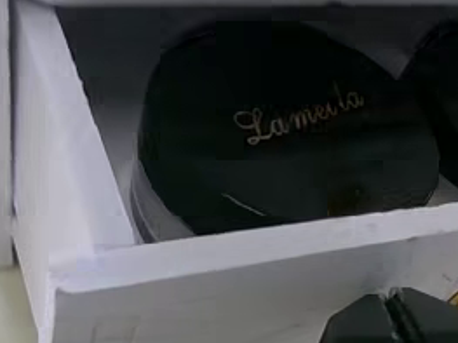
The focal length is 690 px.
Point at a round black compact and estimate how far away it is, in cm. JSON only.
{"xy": [270, 122], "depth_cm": 11.3}
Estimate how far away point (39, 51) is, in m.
0.091
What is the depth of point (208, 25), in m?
0.121
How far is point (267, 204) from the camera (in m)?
0.105
